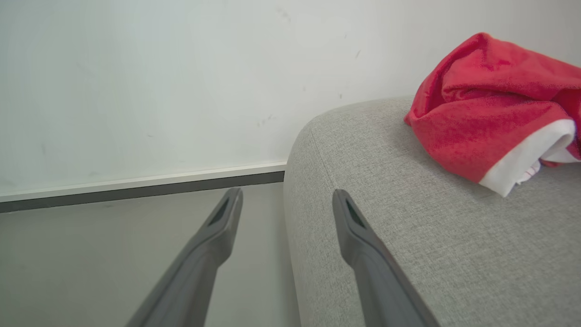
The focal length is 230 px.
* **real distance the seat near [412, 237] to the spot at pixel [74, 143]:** 0.73 metres.
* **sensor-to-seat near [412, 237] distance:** 0.16 metres.
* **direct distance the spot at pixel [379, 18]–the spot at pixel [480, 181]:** 0.46 metres.
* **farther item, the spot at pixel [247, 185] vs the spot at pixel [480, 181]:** The spot at pixel [247, 185].
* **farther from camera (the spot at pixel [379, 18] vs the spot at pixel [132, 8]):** The spot at pixel [379, 18].
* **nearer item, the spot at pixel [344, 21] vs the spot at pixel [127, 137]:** The spot at pixel [344, 21].
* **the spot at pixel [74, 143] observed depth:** 0.55 metres.
